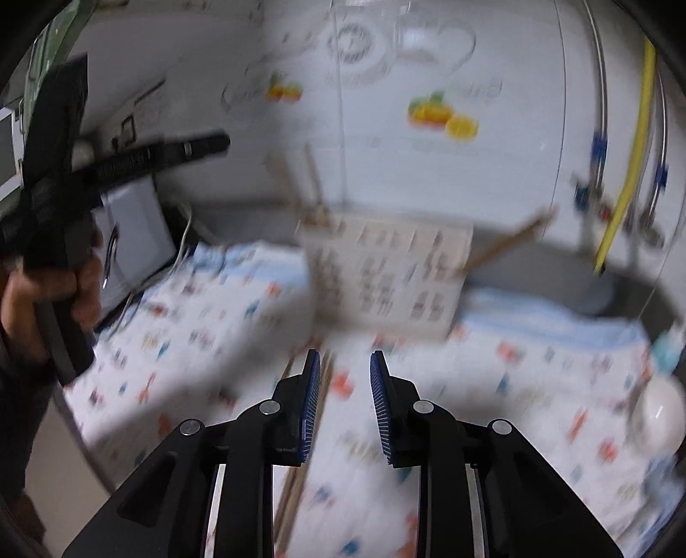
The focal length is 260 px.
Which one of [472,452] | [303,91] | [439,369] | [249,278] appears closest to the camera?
[472,452]

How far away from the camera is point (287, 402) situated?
8.6cm

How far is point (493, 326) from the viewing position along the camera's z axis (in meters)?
0.34

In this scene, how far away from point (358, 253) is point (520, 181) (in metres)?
0.26

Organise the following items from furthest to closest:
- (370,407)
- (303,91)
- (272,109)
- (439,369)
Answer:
(272,109) > (303,91) > (439,369) > (370,407)

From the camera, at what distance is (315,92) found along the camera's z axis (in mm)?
314

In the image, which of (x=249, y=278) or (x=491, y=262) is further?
(x=249, y=278)

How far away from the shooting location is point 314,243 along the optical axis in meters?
0.29

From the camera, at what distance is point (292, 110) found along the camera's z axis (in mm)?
342

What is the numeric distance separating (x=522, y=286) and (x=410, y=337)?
0.716ft

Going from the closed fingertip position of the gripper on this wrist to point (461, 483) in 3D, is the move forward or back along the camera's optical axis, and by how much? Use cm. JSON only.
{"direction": "back", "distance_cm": 8.2}

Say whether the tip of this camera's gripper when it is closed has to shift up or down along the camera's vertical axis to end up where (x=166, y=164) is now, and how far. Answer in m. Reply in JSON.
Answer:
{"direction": "up", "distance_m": 0.112}

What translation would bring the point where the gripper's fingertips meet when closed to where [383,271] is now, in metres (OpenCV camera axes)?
(0.043, -0.058, 0.148)

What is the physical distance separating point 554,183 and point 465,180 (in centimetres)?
14.3

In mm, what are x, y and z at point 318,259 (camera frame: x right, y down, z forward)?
(-27, -38, 305)

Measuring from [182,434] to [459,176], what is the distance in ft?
1.31

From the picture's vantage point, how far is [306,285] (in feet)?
1.44

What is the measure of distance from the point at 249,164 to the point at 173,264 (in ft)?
1.03

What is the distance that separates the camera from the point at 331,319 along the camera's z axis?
36.3 centimetres

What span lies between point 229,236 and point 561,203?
61.7cm

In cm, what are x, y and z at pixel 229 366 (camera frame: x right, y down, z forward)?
(-14.8, 9.7, 31.6)

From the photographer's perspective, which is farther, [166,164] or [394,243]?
[394,243]

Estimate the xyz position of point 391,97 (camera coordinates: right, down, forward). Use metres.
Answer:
(0.068, -0.268, 0.287)

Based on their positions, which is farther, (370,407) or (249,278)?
(249,278)

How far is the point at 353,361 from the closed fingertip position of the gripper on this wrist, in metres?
0.20

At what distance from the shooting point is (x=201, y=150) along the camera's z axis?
145 millimetres

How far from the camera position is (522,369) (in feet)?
0.91
